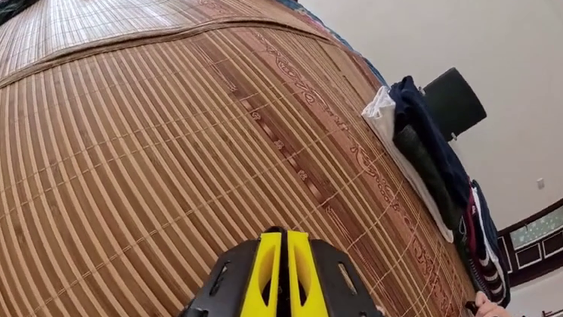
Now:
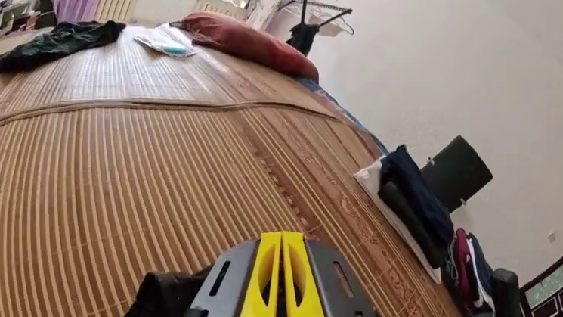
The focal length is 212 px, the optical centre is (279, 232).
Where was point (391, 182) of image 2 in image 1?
[410, 128]
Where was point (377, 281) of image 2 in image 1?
[401, 258]
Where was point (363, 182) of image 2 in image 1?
[374, 124]
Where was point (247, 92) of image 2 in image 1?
[212, 10]
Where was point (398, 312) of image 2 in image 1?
[421, 290]
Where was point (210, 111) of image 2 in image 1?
[161, 42]
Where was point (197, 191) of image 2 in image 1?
[151, 176]
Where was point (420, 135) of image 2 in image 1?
[409, 62]
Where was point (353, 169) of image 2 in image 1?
[359, 106]
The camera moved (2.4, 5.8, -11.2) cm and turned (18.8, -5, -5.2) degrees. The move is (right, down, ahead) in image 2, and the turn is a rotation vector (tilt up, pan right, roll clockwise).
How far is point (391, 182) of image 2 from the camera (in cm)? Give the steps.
Match in image 1: (410, 128)
Lens distortion: too large to triangulate
Depth ≈ 47.4 cm
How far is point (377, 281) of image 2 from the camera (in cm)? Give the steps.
Match in image 1: (401, 258)
Lens distortion: too large to triangulate
Depth ≈ 35.7 cm
